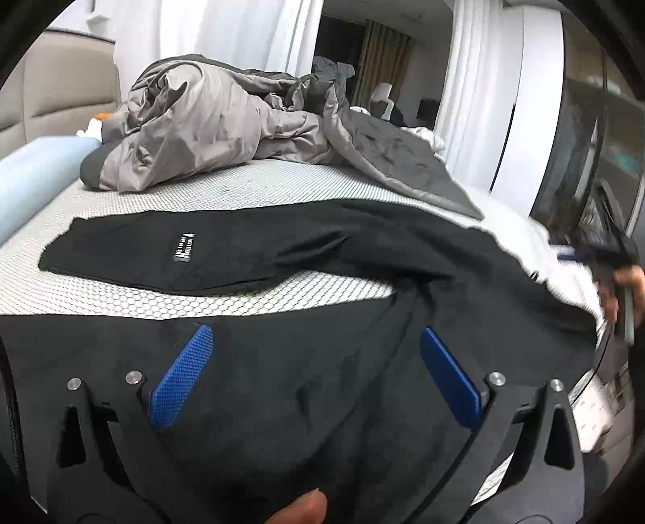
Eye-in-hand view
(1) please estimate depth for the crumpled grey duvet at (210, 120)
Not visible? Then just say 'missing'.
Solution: about 435 millimetres
